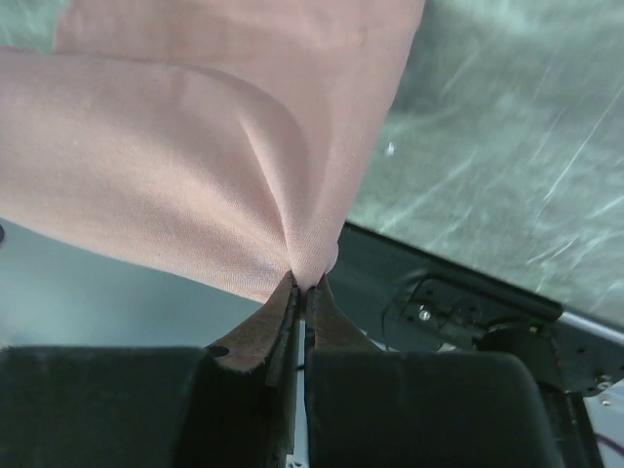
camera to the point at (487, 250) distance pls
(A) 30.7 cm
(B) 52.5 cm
(A) 30.7 cm
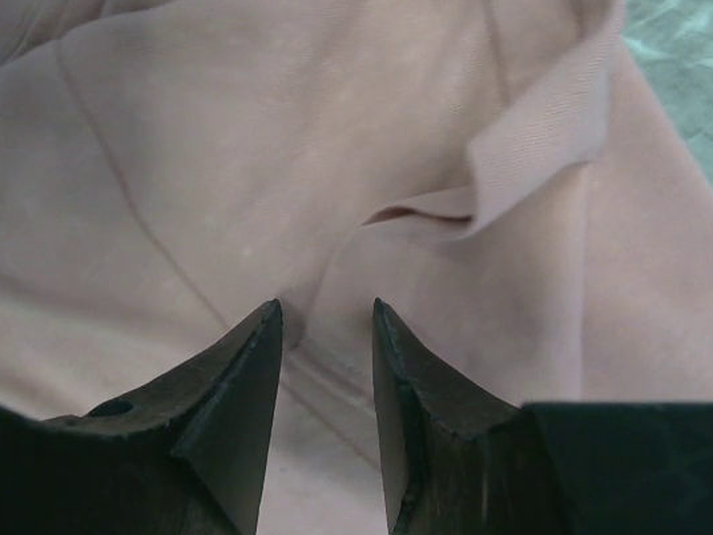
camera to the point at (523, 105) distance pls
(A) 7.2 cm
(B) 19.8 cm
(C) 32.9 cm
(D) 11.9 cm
(D) 11.9 cm
